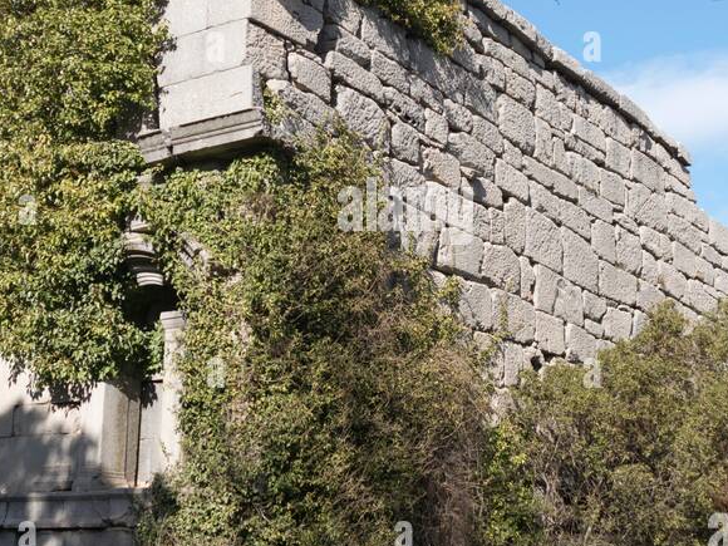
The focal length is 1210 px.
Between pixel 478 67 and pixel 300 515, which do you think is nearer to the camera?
pixel 300 515

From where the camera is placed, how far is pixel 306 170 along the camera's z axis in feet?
31.0

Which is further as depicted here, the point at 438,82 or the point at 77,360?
the point at 438,82

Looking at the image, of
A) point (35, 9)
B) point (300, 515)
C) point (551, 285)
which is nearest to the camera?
point (300, 515)

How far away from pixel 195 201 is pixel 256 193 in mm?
548

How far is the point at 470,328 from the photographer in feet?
35.7

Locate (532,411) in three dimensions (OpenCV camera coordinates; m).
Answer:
(1.47, 1.20, 10.51)

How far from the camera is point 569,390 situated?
10.6 m

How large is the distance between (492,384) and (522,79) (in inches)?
157

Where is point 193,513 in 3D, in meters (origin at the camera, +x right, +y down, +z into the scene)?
(-1.20, 1.70, 8.62)

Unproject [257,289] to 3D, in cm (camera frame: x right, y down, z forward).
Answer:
(-77, 12, 892)

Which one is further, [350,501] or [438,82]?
[438,82]

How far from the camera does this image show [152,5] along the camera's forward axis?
1010 centimetres

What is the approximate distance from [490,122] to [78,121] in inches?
167

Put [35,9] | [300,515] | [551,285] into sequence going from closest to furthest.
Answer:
1. [300,515]
2. [35,9]
3. [551,285]

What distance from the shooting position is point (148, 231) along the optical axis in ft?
31.6

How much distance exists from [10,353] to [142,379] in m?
1.10

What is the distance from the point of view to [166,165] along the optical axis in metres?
9.75

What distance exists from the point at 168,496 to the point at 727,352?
627 centimetres

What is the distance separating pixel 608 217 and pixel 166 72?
20.6 feet

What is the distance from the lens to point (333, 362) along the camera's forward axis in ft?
29.2

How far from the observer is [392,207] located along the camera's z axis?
10.3 m

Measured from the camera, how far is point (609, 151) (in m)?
14.5
